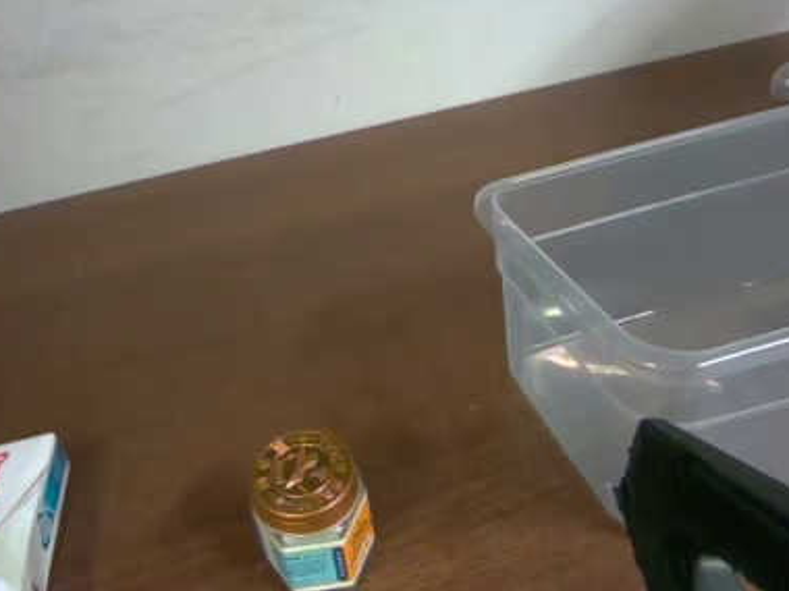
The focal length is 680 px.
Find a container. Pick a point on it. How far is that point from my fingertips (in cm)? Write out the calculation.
Where the fingertips would meet: pixel (299, 459), depth: about 9.5 cm
Container: pixel (310, 492), depth: about 23.6 cm
Ahead = object depth - fingertip depth = 23.6 - 9.5 = 14.1 cm
Right of the fingertips: about 0.2 cm
Down from the fingertips: about 6.1 cm
Total distance = sqrt(ahead^2 + right^2 + down^2) = sqrt(14.1^2 + 0.2^2 + 6.1^2) = 15.4 cm
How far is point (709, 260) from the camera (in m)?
0.341
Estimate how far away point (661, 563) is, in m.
0.086
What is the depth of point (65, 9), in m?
0.550
